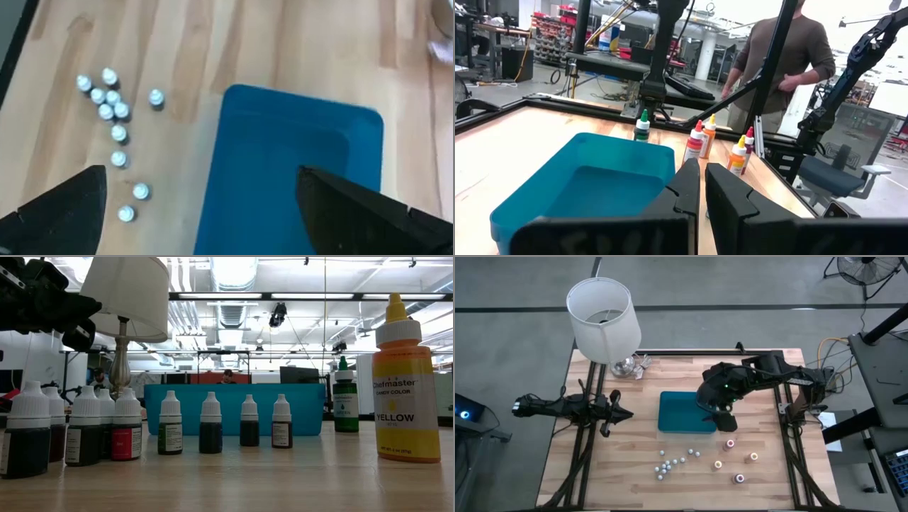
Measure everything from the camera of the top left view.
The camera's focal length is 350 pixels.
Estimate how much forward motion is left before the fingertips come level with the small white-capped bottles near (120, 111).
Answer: 33.1 centimeters ahead.
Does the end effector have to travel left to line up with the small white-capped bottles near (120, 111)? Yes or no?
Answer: yes
